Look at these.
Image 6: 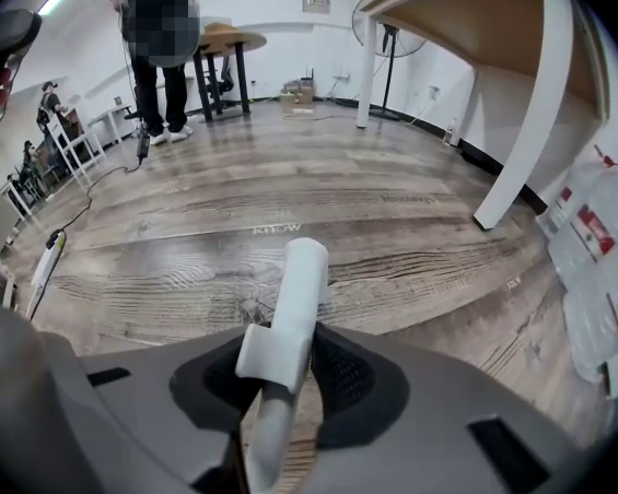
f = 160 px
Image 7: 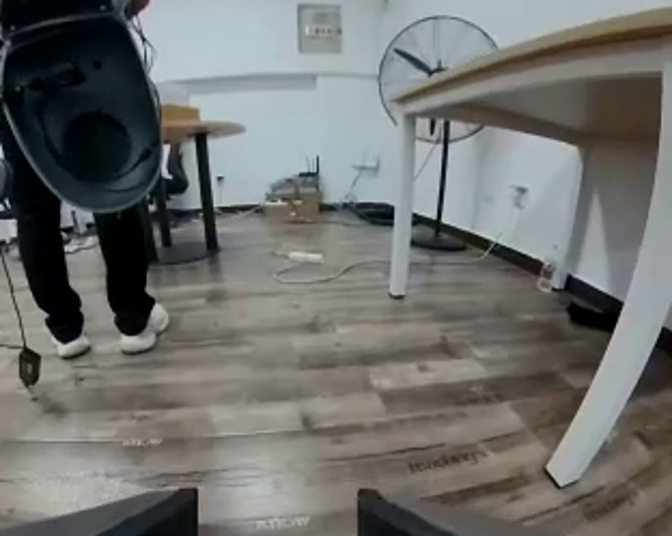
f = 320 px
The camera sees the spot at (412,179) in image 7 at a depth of 45.9 in.
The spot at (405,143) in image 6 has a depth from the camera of 29.0 in.
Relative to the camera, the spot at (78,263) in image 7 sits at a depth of 71.0 in.
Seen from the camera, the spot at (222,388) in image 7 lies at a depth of 27.7 in.
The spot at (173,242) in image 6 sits 9.7 in from the camera.
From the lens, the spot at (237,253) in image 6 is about 9.5 in away.
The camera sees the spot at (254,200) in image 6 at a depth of 12.9 in.
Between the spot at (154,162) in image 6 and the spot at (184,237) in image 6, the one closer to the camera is the spot at (184,237) in image 6.
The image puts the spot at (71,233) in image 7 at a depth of 117.9 in.
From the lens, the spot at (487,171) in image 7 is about 80.6 in away.
